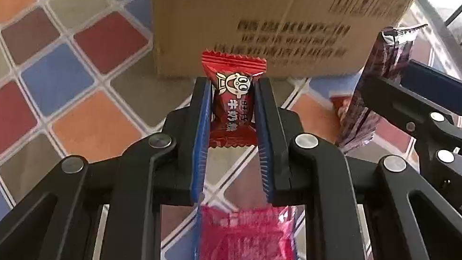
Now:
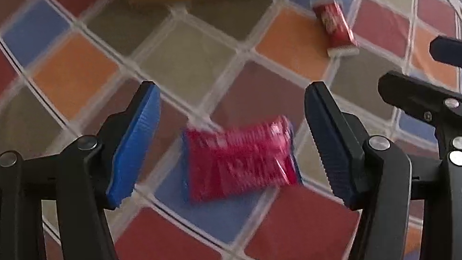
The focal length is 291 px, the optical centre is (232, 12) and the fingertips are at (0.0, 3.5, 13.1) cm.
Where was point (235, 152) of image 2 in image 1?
[244, 231]
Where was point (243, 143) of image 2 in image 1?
[252, 223]
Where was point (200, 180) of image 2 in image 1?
[208, 251]
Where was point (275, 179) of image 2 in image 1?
[275, 257]
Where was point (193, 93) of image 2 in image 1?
[212, 172]
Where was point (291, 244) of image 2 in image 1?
out of view
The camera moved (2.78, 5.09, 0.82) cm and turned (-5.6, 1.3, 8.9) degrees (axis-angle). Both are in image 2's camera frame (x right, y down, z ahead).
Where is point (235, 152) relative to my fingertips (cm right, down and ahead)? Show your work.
Match in image 1: (244, 231)
Lens distortion: too large to triangulate
Depth by eye ≈ 18.4 cm
Right of the camera ≈ 0.2 cm
Down from the camera ≈ 9.6 cm
Offset = (right, down, depth) − fingertips = (0.2, 9.6, 18.4) − (0.0, 3.5, 13.1) = (0.2, 6.1, 5.3) cm
Would the fingertips close on that exact spot? no
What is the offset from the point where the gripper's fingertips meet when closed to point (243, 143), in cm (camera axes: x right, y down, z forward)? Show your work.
Match in image 1: (252, 223)
Lens distortion: too large to triangulate
Depth by eye ≈ 18.8 cm
Right of the camera ≈ 0.8 cm
Down from the camera ≈ 9.1 cm
Offset = (right, down, depth) − fingertips = (0.8, 9.1, 18.8) − (0.0, 3.5, 13.1) = (0.8, 5.6, 5.7) cm
Would the fingertips close on that exact spot? no
